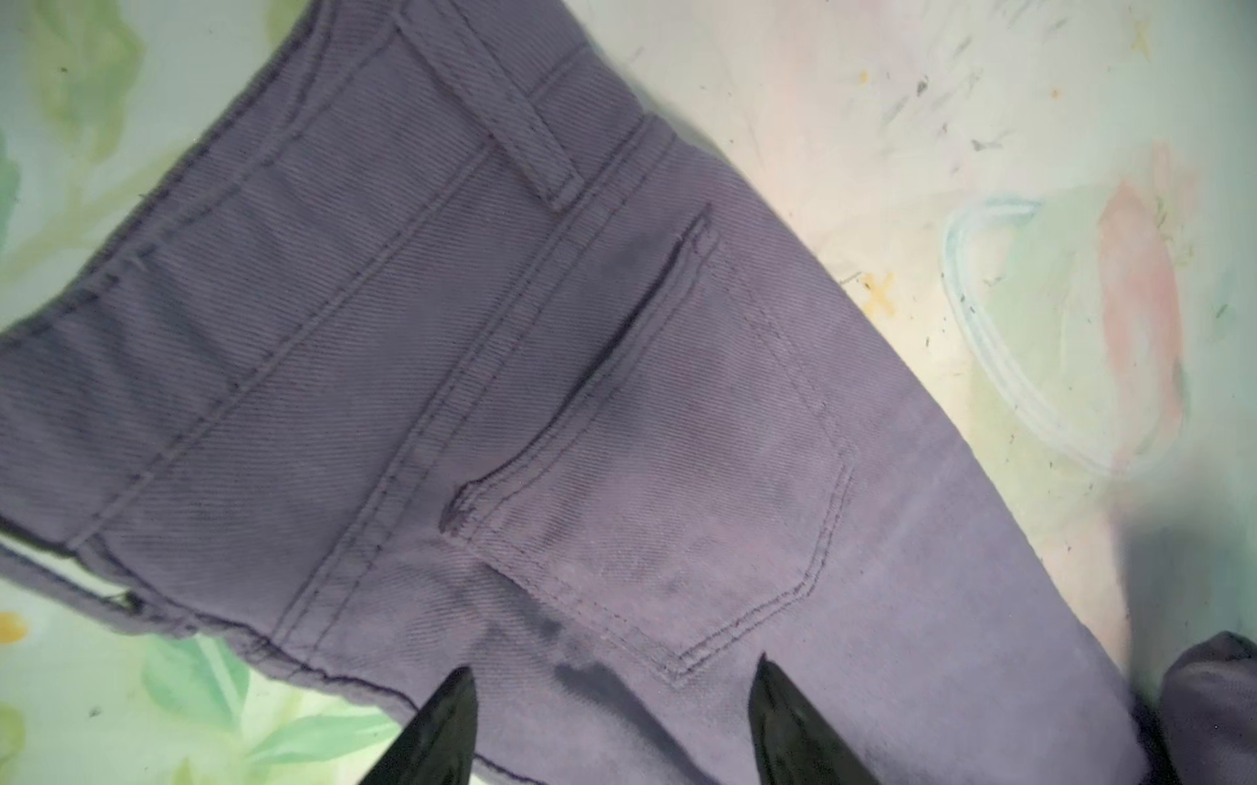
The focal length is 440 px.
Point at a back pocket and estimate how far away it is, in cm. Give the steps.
Location: (656, 519)
Endpoints: (571, 615), (793, 359)
Size in the image = sqrt((793 - 571)^2 + (615 - 359)^2) = 339 px
Physical size ≈ 12.6 cm
Depth = focal length * physical size / size in the image = 440 * 12.6 / 339 = 16.4 cm
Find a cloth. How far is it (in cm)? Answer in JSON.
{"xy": [452, 390], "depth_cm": 13.5}
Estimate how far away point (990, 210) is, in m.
0.215
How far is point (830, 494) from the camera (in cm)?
19.5
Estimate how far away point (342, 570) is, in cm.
13.2
